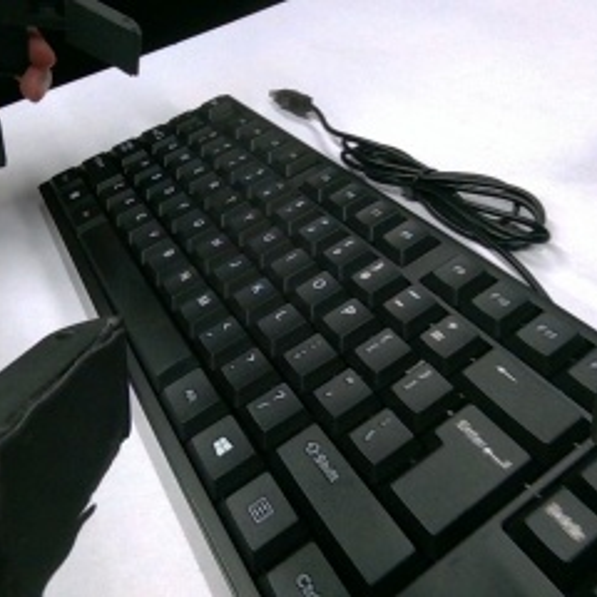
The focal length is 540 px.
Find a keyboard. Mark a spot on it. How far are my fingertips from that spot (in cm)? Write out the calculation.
Where the fingertips would meet: pixel (348, 330), depth ≈ 11.2 cm
Keyboard: pixel (366, 379), depth ≈ 17.1 cm
Ahead = object depth − fingertip depth = 17.1 − 11.2 = 5.9 cm
Right of the fingertips ≈ 1.0 cm
Down from the fingertips ≈ 1.9 cm
Distance = √(ahead² + right² + down²) = √(5.9² + 1.0² + 1.9²) = 6.3 cm
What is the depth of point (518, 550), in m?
0.127
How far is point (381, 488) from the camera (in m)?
0.145
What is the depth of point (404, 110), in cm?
32.5
